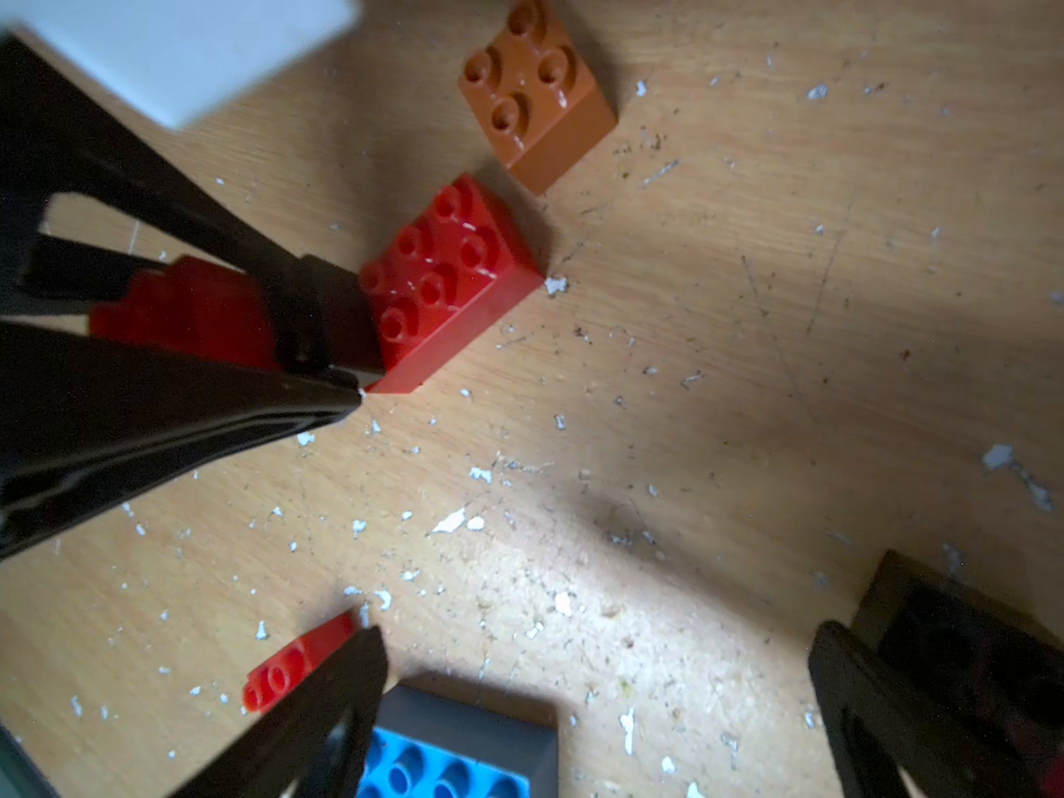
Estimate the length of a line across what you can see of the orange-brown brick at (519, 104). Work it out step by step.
True size ≈ 3.1 cm
Opposite edges: (483, 127), (585, 64)
Size in the image = sqrt((585 - 483)^2 + (127 - 64)^2) = 120 px
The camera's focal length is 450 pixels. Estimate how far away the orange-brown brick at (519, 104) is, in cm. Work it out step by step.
Depth = focal length * true size / size in the image = 450 * 3.1 / 120 = 11.6 cm
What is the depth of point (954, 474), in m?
0.103
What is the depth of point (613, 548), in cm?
13.1
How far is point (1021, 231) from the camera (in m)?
0.099
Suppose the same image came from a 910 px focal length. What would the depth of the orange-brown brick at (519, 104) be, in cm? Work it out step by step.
Depth = focal length * true size / size in the image = 910 * 3.1 / 120 = 23.5 cm
